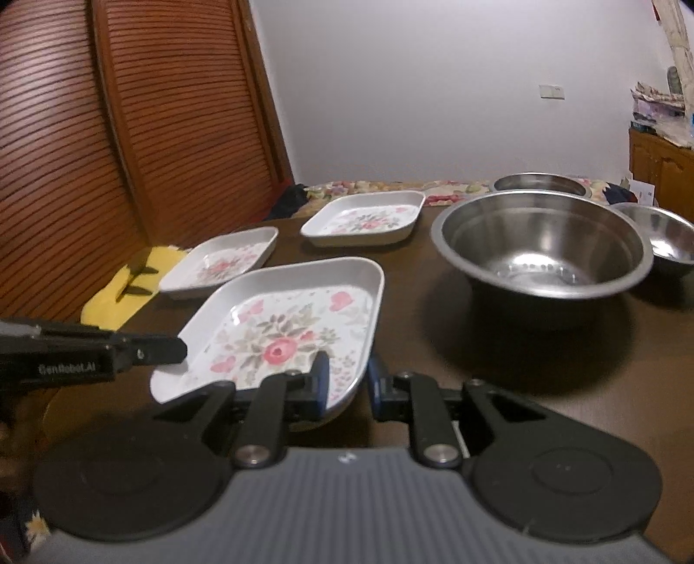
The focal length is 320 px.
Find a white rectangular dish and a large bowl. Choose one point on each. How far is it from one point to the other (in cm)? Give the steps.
White rectangular dish: at (379, 218), depth ≈ 39.0 cm
Large bowl: at (526, 181), depth ≈ 34.4 cm
Difference in the image plane ≈ 19.1 cm
Depth difference = 39.0 - 34.4 = 4.6 cm
Total distance = √(difference in the image plane² + depth difference²) = √(19.1² + 4.6²) = 19.6 cm
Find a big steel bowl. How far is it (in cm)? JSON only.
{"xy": [543, 253], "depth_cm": 24.4}
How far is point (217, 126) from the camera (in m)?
0.985
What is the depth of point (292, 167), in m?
2.267
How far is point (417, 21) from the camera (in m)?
1.417
